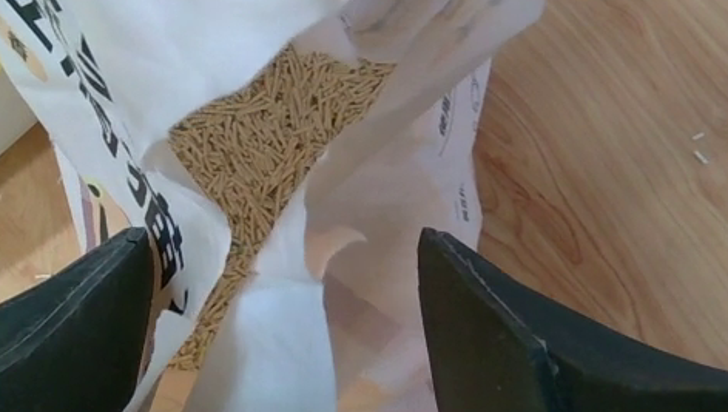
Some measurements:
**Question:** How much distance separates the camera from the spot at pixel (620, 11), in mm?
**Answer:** It's roughly 287mm from the lens.

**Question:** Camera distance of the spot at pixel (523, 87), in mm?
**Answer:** Somewhere near 288mm.

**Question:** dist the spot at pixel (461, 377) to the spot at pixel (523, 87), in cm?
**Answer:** Looks like 20cm.

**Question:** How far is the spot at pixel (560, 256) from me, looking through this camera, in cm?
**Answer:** 27cm or so.

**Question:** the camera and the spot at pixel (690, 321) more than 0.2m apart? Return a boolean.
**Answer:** true

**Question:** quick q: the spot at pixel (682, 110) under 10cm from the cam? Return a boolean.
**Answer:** false

